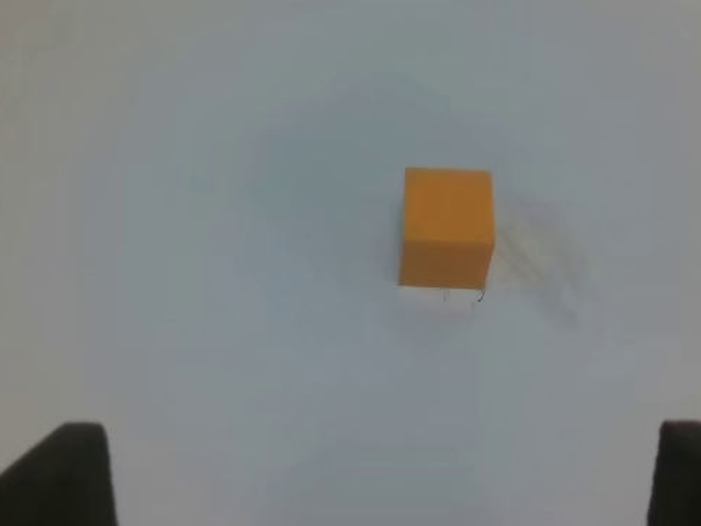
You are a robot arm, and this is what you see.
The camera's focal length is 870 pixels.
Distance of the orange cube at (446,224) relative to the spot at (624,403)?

4 inches

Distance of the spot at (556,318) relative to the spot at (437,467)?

4 inches

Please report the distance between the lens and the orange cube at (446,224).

15 inches

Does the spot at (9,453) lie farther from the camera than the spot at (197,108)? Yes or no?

no

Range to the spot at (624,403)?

15 inches

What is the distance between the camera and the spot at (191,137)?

18 inches

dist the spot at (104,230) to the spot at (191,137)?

3 inches

